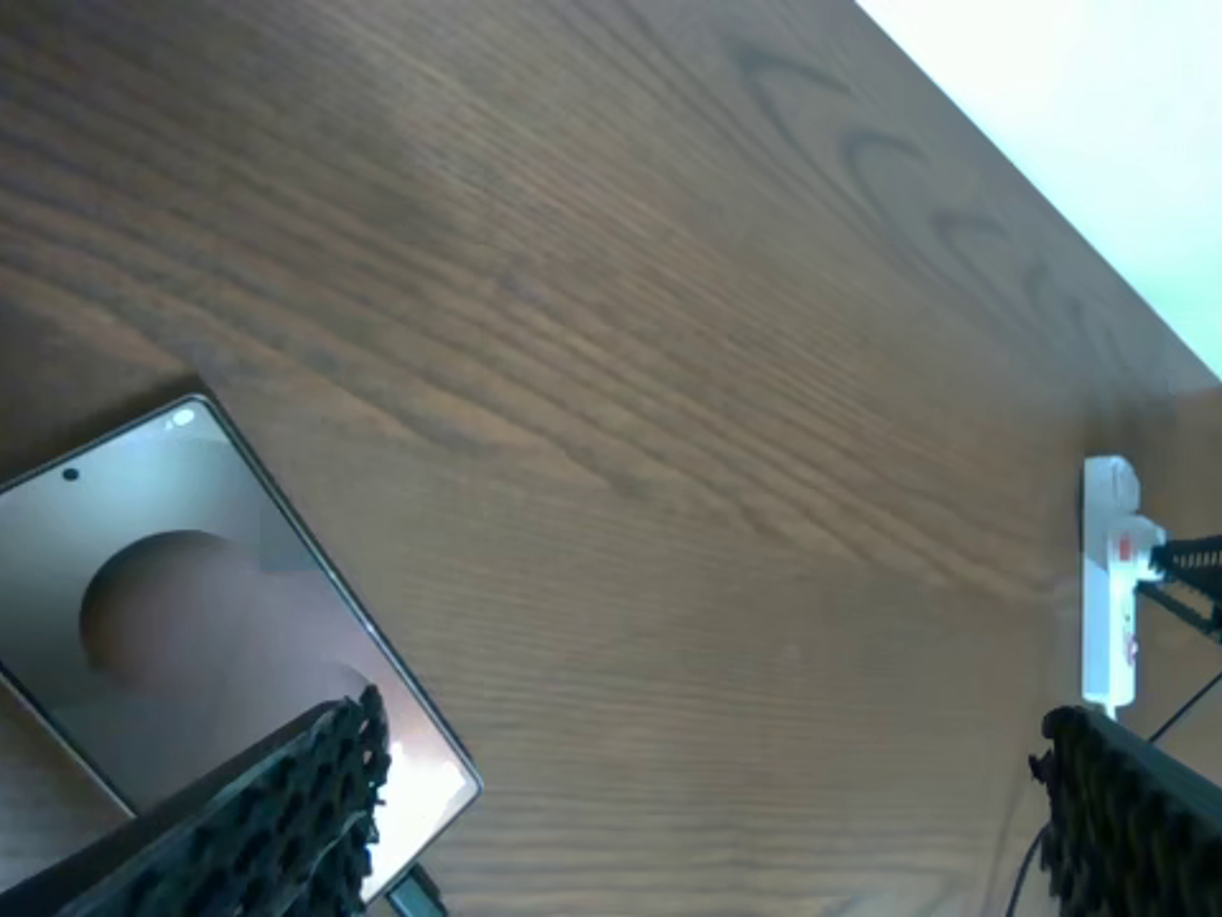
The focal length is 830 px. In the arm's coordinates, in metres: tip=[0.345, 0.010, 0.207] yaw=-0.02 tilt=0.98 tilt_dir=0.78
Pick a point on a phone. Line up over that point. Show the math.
Phone: pixel (131, 576)
Going straight down, the gripper lands at: (216, 662)
Offset right in the picture ≈ -0.023 m
Offset up in the picture ≈ 0.024 m
Picture right, in the arm's axes = (cos(yaw), sin(yaw)) = (cos(-0.02), sin(-0.02)) = (1.000, -0.020)
Picture up, in the arm's axes = (-sin(yaw), cos(yaw)) = (0.020, 1.000)
Move = offset right × picture right + offset up × picture up = -0.023 × (1.000, -0.020) + 0.024 × (0.020, 1.000) = (-0.023, 0.024) m
Target = tip + move = (0.345, 0.010) + (-0.023, 0.024) = (0.322, 0.034) m
Distance to move = √((-0.023)² + 0.024²) = 0.033 m
Lined up already (within 0.02 m)? 0.033 ≥ 0.02, so no
